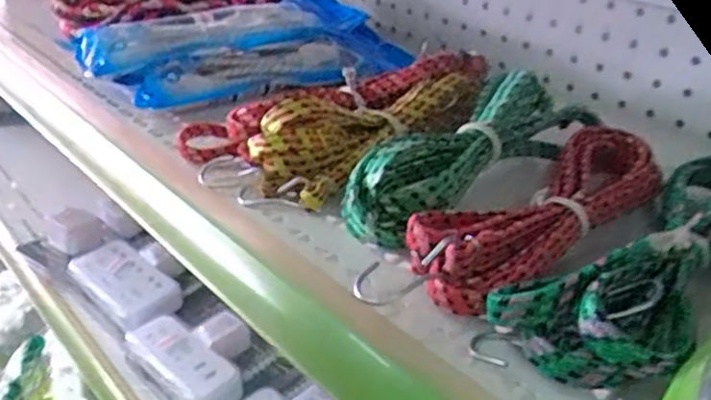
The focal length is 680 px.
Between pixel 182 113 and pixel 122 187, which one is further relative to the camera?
pixel 182 113

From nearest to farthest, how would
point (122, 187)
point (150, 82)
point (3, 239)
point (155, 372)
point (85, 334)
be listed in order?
point (122, 187), point (150, 82), point (155, 372), point (85, 334), point (3, 239)

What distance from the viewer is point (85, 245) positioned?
884 millimetres

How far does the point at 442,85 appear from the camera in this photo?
1.582ft

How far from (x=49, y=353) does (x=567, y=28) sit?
3.324ft

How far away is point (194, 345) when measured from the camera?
703 millimetres

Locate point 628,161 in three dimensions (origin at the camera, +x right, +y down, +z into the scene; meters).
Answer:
(0.174, -0.025, 0.433)

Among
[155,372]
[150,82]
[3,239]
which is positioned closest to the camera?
[150,82]

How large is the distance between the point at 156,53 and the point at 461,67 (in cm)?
24.6

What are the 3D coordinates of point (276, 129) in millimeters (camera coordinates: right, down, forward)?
(-45, -40, 390)

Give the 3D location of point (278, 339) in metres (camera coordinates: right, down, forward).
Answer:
(-0.037, 0.067, 0.327)

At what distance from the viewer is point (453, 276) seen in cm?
30.6

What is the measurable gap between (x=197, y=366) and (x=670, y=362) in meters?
0.515

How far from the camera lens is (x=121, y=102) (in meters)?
0.543

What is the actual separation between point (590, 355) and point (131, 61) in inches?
16.43

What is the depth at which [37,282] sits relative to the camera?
2.805 feet

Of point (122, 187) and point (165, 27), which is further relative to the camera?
point (165, 27)

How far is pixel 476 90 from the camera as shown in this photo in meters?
0.500

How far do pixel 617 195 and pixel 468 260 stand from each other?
0.124m

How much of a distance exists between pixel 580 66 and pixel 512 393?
37.0 cm

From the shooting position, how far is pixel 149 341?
70.9 cm

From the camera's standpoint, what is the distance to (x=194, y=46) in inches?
22.05

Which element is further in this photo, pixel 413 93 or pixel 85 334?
pixel 85 334
